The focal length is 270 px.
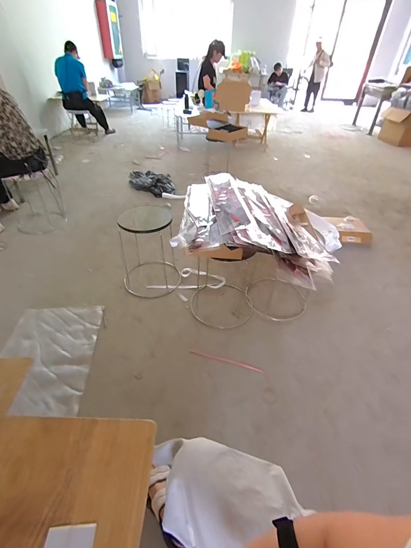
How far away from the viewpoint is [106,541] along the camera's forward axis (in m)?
0.436

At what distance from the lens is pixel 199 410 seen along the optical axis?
113.8 centimetres

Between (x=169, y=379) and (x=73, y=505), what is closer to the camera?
(x=73, y=505)

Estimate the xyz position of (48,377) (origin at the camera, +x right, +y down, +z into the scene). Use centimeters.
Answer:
(-68.6, 45.2, 117.9)

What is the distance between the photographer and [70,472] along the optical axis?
1.619ft

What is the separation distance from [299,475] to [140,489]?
710mm

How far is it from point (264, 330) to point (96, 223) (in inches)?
69.03

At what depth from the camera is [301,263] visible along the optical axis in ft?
3.368

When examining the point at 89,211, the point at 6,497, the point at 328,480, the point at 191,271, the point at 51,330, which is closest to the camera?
the point at 6,497

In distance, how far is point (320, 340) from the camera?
142.3cm

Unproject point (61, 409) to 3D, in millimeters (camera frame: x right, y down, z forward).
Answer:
(-591, 554, 1105)

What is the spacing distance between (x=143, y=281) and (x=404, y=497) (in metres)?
1.461

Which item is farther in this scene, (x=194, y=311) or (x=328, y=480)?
(x=194, y=311)

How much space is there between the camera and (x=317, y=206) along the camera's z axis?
261.6 cm

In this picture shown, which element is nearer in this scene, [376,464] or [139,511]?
[139,511]

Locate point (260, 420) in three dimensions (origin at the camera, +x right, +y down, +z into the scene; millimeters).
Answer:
(218, 578, 1067)

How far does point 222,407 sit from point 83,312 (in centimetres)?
89.4

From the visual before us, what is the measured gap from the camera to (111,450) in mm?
518

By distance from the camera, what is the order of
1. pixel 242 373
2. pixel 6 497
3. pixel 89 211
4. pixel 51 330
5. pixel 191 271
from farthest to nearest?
1. pixel 89 211
2. pixel 191 271
3. pixel 51 330
4. pixel 242 373
5. pixel 6 497

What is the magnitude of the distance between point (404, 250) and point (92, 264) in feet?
7.233

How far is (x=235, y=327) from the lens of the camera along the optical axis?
1.430 meters

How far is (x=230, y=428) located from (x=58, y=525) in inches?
28.26

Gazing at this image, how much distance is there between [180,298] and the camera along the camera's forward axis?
5.158ft
